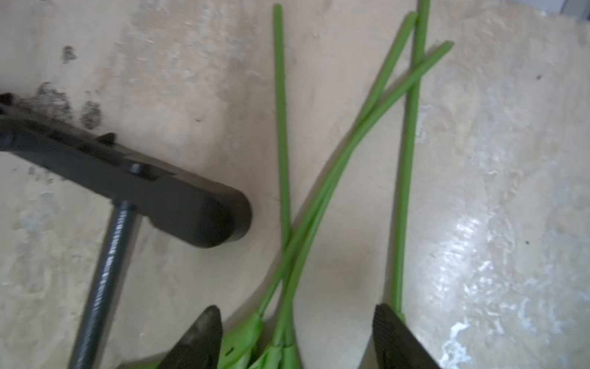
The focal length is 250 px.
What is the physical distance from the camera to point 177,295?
0.503 ft

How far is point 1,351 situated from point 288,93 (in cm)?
27.1

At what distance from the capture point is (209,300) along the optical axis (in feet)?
0.486

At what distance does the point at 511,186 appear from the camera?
0.378ft

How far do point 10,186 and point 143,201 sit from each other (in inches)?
5.84

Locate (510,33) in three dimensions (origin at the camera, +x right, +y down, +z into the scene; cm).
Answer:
(10.1, -6.6, 11.5)

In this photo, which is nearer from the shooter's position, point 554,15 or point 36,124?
point 554,15

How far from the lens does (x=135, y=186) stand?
0.430 ft

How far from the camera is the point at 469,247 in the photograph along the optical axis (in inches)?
4.65

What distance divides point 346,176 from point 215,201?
67 millimetres

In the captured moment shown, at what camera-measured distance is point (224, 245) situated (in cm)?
14.6

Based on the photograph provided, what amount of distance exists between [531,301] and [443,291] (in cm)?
3.6

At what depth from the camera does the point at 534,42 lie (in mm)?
113

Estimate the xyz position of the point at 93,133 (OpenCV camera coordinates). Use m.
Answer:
(-0.138, -0.033, 0.170)

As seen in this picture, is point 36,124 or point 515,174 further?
point 36,124

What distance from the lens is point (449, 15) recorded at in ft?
0.396

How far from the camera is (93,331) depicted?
14.7 cm

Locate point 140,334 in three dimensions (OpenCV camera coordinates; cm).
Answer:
(-9.7, 8.7, 15.9)

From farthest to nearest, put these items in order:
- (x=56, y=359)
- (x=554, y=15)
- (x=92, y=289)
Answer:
(x=56, y=359), (x=92, y=289), (x=554, y=15)

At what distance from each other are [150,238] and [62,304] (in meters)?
0.085

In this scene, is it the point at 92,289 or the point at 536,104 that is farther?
the point at 92,289

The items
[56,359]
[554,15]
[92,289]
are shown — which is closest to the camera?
[554,15]

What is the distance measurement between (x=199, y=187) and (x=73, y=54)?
0.500 ft
